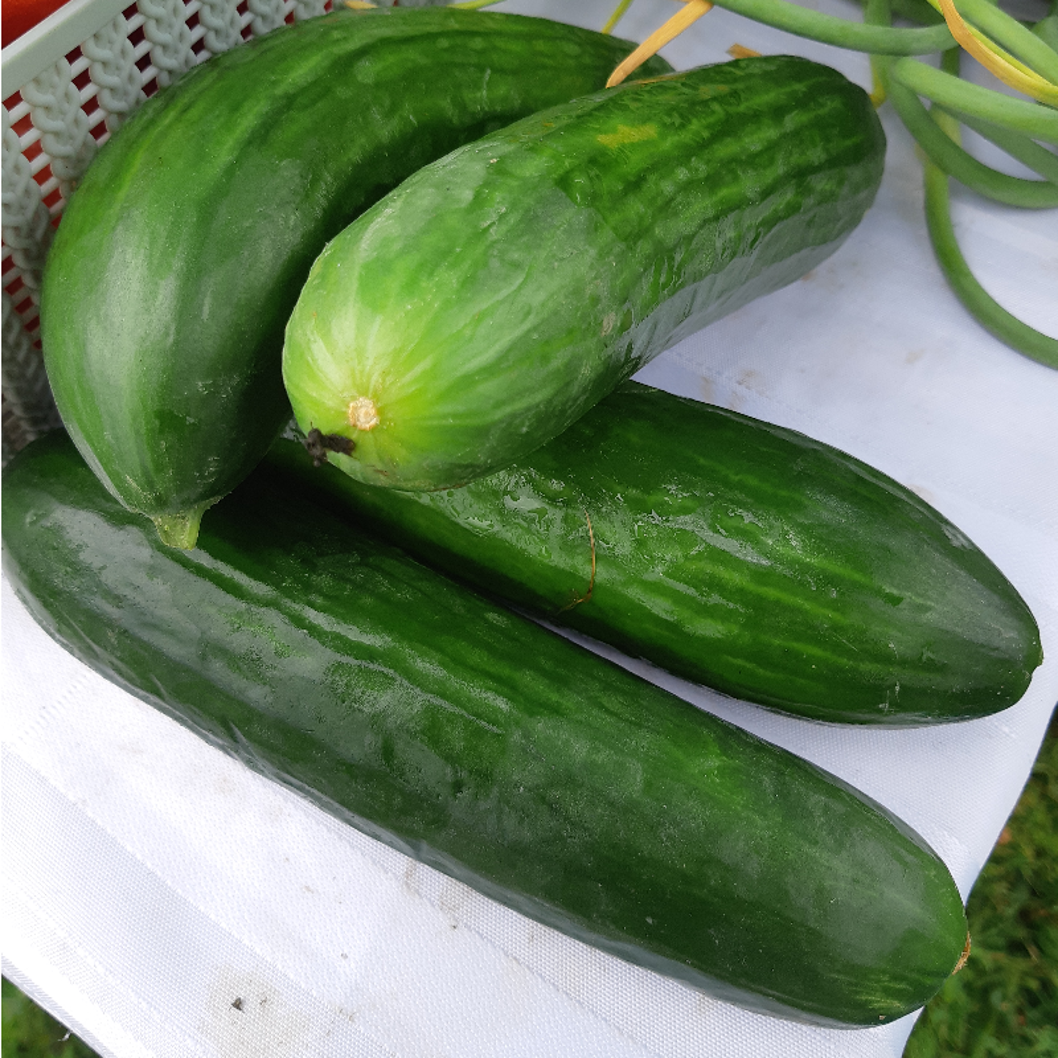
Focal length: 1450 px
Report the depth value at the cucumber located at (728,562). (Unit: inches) Around 13.8 inches.
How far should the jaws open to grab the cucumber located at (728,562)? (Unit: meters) roughly 0.065 meters
